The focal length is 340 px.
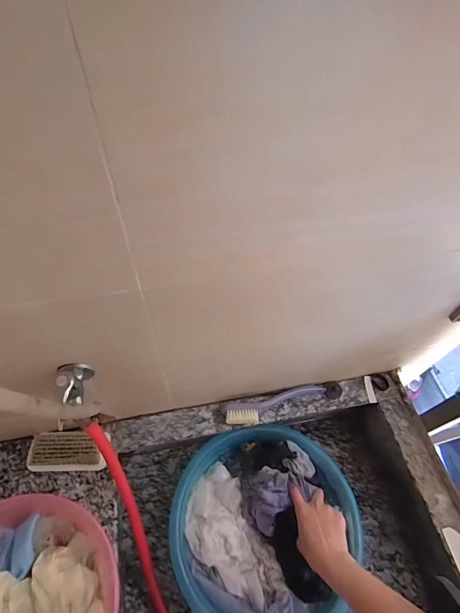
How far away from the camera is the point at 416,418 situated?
70.5 cm

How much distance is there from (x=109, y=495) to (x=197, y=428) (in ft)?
0.62

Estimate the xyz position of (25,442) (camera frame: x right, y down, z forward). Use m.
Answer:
(-0.388, 0.259, 0.641)

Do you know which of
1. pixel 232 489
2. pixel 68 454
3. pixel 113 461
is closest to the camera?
pixel 113 461

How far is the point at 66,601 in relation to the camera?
1.445 ft

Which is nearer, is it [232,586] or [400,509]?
[232,586]

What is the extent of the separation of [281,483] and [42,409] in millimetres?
493

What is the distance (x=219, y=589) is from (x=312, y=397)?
1.248 ft

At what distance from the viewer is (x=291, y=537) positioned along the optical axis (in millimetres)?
592

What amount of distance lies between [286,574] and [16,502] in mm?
466

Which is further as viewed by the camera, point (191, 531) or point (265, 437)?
point (265, 437)

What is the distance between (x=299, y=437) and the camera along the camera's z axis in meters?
0.72

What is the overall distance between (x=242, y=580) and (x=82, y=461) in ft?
1.17

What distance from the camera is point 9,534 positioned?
0.49 m

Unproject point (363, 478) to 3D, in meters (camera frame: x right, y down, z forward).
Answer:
(0.316, 0.405, 0.795)

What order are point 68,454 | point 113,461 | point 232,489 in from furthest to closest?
point 232,489, point 68,454, point 113,461

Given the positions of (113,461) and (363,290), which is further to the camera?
(363,290)

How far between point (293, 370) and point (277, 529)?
0.31 metres

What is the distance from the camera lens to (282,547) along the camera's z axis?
1.980 feet

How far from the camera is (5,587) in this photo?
0.44 metres

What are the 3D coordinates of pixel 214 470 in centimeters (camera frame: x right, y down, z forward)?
(-3.3, 34.2, 70.2)

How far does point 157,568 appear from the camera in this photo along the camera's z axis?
0.67m

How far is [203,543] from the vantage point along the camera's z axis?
0.62 m
